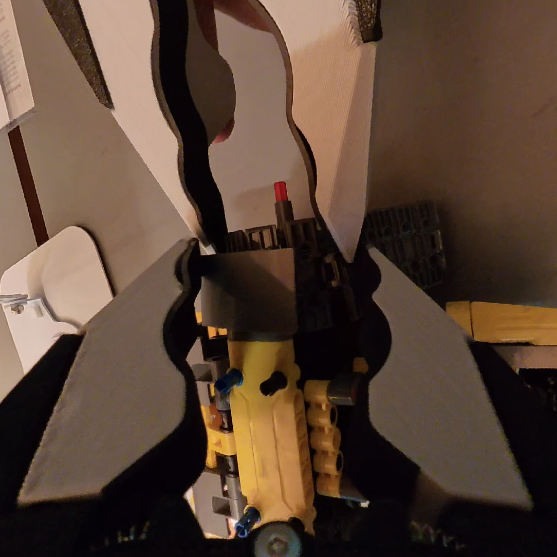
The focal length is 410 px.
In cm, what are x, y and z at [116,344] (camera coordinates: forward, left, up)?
(9.0, 3.5, -1.4)

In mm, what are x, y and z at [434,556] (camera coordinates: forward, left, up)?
(50, -20, -35)

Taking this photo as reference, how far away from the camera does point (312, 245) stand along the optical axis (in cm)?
13.5

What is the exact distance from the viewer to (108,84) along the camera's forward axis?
0.129 m

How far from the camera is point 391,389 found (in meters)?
0.078

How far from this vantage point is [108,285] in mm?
345

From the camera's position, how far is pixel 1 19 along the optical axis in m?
0.376

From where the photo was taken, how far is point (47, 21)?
34.5 cm

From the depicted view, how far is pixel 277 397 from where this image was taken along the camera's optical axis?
0.130 m

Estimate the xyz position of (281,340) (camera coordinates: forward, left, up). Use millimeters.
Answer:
(127, -1, -19)

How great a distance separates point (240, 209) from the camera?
0.897 feet

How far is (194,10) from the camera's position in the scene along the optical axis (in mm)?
140
